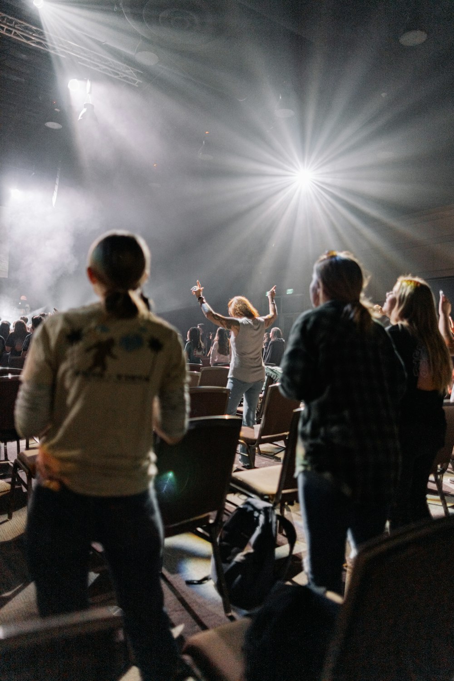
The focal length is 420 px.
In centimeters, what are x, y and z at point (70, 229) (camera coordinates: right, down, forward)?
(-519, -367, 1399)

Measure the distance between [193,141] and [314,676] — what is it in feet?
29.6

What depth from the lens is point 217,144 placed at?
8328 millimetres

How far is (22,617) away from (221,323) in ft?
8.31

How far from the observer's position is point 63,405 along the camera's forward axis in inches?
45.5

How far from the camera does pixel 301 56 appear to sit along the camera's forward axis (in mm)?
4871

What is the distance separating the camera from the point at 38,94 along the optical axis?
8.85 meters

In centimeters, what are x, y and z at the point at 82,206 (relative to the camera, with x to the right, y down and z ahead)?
(-453, -419, 1325)

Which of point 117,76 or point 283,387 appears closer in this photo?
point 283,387

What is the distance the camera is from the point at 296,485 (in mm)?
2381

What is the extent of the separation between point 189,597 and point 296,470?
1.21 metres

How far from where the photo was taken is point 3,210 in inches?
513

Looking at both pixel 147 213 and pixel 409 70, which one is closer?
pixel 409 70

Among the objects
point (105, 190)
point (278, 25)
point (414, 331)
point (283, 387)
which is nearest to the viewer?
point (283, 387)

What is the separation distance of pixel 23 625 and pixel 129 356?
0.61m

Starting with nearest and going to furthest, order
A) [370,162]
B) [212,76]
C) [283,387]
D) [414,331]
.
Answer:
[283,387]
[414,331]
[212,76]
[370,162]

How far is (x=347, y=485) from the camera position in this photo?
1.29m

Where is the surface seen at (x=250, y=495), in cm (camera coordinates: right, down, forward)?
(13, 87, 238)

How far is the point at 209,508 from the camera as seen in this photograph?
6.50 feet

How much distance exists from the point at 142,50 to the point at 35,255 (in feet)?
34.5

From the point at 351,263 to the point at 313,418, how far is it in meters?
0.56

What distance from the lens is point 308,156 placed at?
7.77 m

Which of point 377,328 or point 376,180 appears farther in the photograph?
point 376,180
